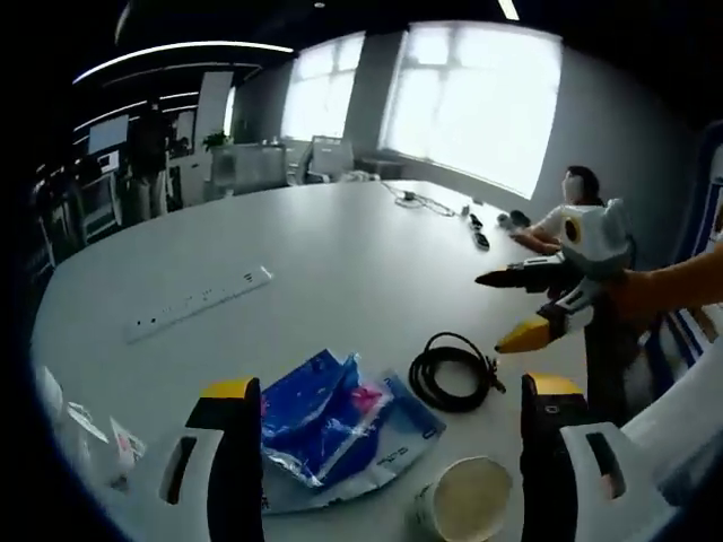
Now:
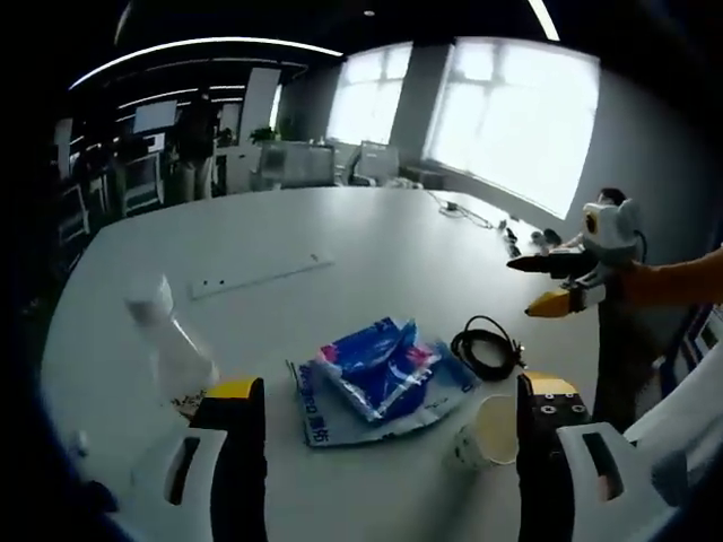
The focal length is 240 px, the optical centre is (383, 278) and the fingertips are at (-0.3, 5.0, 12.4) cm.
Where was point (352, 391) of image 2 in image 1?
[279, 461]
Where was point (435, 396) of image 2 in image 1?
[390, 447]
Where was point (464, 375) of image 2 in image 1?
[425, 418]
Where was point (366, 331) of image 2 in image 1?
[300, 371]
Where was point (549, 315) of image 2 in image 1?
[526, 349]
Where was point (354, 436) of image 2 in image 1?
[295, 503]
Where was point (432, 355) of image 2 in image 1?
[382, 395]
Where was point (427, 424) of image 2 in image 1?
[381, 484]
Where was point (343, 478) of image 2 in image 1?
out of view
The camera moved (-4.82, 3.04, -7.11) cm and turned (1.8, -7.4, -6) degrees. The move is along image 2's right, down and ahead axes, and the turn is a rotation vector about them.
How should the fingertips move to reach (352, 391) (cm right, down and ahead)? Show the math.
Same point in image 1: (279, 461)
Lens distortion: too large to triangulate
Depth by eye: about 20.7 cm
Right of the camera: about -3.0 cm
Down from the camera: about 10.7 cm
From the fingertips = (right, down, depth) - fingertips = (-3.0, 10.7, 20.7) - (-0.3, 5.0, 12.4) = (-2.7, 5.7, 8.3) cm
Would the fingertips close on that exact spot? no
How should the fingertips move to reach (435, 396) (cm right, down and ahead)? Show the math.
Same point in image 1: (390, 447)
Lens distortion: too large to triangulate
Depth by eye: about 25.4 cm
Right of the camera: about 6.1 cm
Down from the camera: about 14.0 cm
From the fingertips = (right, down, depth) - fingertips = (6.1, 14.0, 25.4) - (-0.3, 5.0, 12.4) = (6.4, 9.0, 13.0) cm
Would the fingertips close on that exact spot? no
